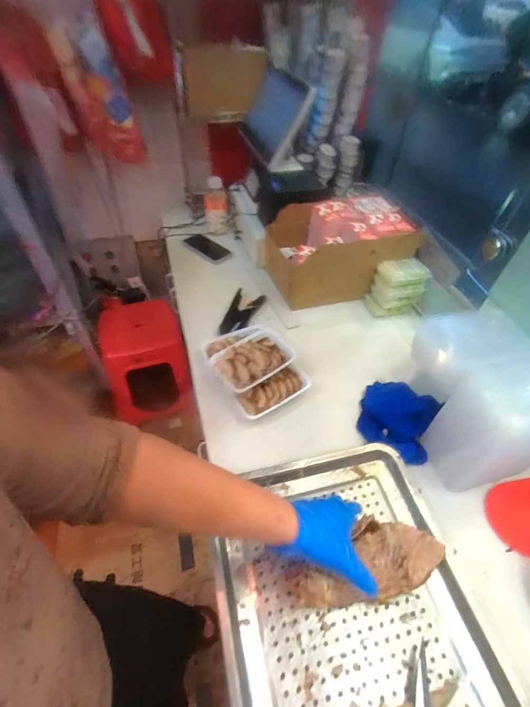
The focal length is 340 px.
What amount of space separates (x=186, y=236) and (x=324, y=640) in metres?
1.075

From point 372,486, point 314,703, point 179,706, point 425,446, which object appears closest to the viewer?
point 314,703

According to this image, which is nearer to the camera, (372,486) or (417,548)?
(417,548)

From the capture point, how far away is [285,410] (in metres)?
0.692

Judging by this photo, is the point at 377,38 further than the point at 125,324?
No

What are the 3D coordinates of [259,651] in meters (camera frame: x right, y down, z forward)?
(-0.007, 0.382, 0.440)

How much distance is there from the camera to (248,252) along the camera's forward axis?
1.058 metres

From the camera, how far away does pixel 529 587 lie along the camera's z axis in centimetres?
51.8

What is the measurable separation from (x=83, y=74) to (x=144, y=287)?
0.802m

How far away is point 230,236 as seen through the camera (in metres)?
1.117

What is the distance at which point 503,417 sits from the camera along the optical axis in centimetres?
52.4

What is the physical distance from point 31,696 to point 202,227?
43.75 inches

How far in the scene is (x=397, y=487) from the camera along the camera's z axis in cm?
57.5

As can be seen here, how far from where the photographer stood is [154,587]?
1120 mm

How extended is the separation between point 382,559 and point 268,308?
61.7 centimetres

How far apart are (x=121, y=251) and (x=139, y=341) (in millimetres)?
407

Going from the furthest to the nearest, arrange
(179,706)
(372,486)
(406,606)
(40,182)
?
(40,182), (179,706), (372,486), (406,606)

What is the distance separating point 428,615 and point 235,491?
343 mm

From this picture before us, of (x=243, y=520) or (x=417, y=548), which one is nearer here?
(x=243, y=520)

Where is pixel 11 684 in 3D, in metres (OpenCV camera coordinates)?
(-0.136, 0.178, 0.185)

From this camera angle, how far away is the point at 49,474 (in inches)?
10.37

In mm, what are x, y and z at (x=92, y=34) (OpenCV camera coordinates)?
(-418, -772, 831)

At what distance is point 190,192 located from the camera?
1.203 m
